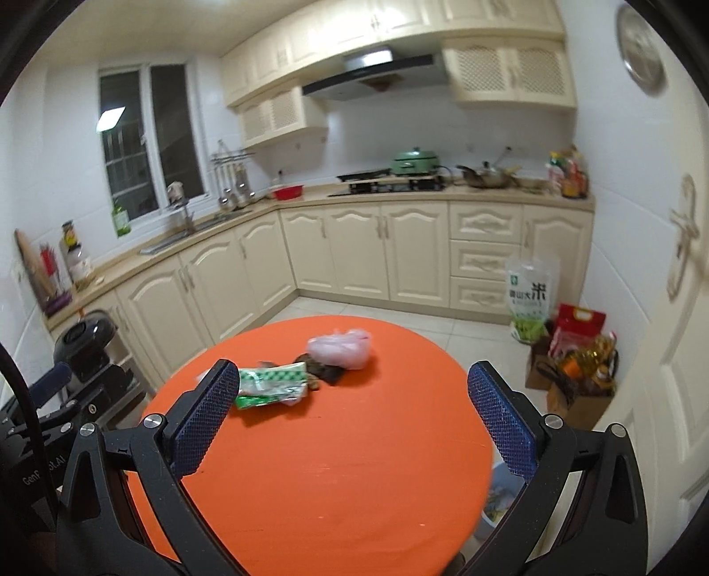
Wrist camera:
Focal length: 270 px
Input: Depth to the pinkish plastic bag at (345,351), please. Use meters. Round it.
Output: The pinkish plastic bag at (345,351) lies at roughly 0.40 m from the camera.
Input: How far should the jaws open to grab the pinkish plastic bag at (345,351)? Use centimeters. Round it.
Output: The pinkish plastic bag at (345,351) is roughly 5 cm across.
